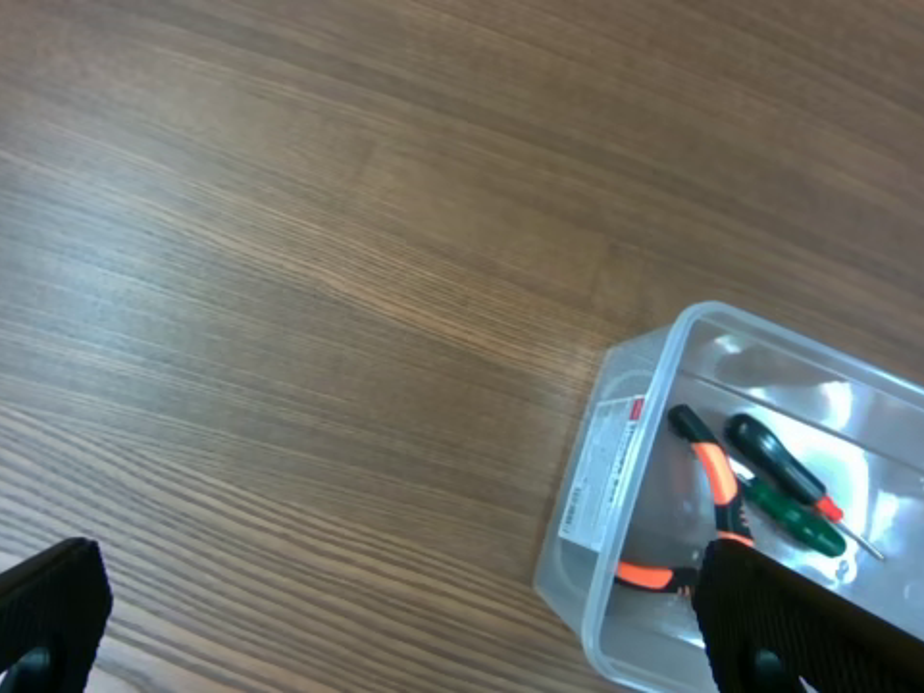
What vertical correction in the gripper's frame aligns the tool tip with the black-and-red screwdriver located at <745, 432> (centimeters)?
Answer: It's 14.3 cm down in the gripper's frame.
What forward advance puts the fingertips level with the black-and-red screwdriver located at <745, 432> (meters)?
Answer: Estimated 0.252 m.
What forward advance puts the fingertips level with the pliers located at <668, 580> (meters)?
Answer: Estimated 0.203 m.
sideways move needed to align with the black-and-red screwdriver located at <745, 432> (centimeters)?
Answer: Best guess: 20.9 cm to the right.
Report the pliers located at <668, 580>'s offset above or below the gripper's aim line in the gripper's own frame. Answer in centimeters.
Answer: Move the gripper 21.6 cm down.
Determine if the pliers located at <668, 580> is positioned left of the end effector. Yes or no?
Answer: No
